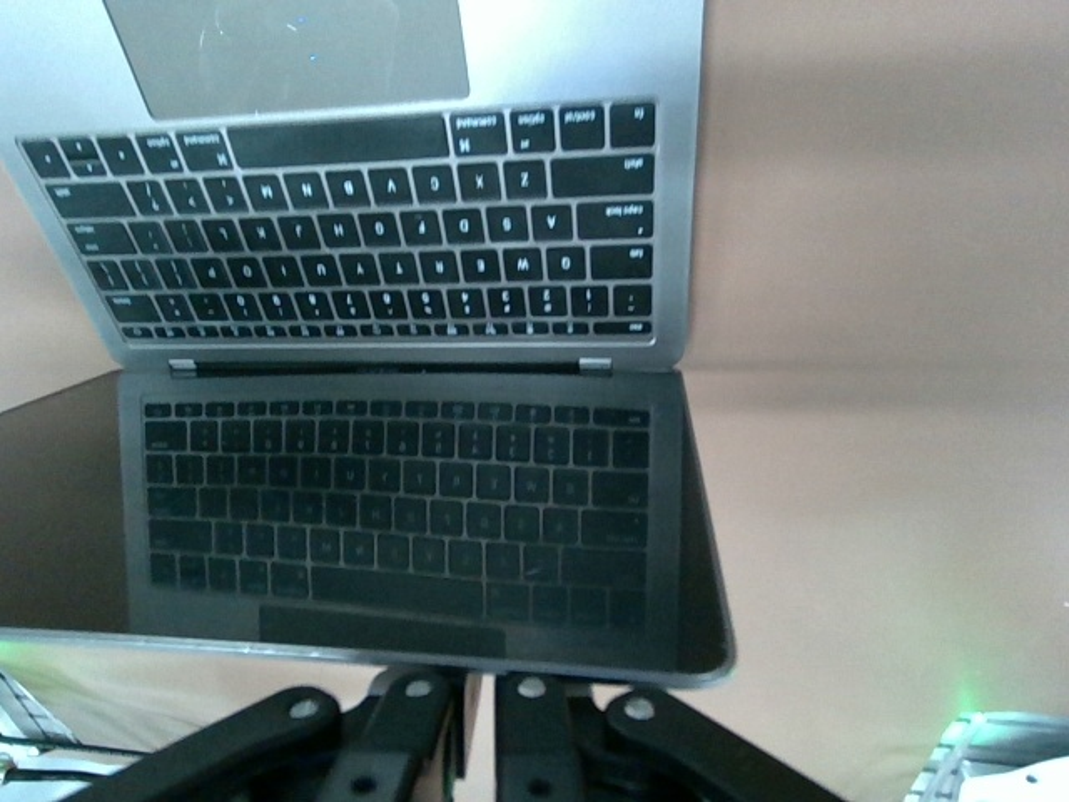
The keyboard @ x=498, y=221: how long?
A) 20.2 inches
B) 2.9 inches
C) 5.6 inches
D) 10.6 inches
Answer: D)
What's the depth to the laptop?
A) 23.1 inches
B) 47.8 inches
C) 5.4 inches
D) 11.1 inches
Answer: D)
What's the 3D distance the keyboard @ x=498, y=221 to the laptop @ x=369, y=241?
A) 1.3 inches
B) 0.7 inches
C) 2.3 inches
D) 4.2 inches
Answer: C)
